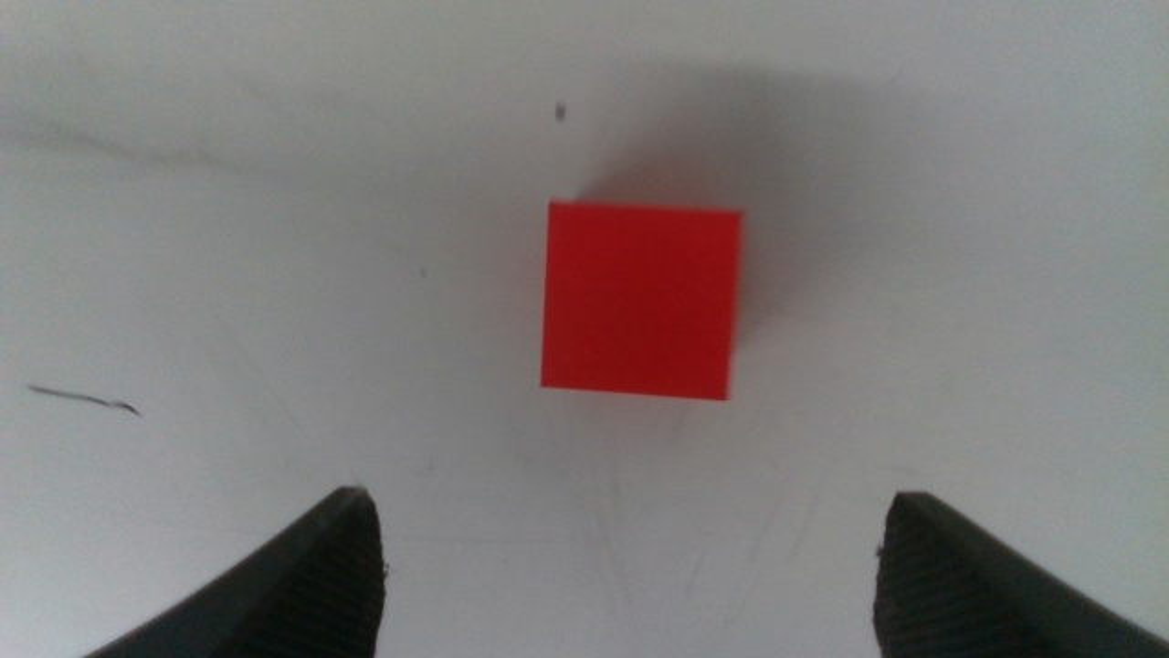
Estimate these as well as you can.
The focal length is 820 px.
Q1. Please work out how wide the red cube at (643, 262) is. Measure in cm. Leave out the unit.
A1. 4.9

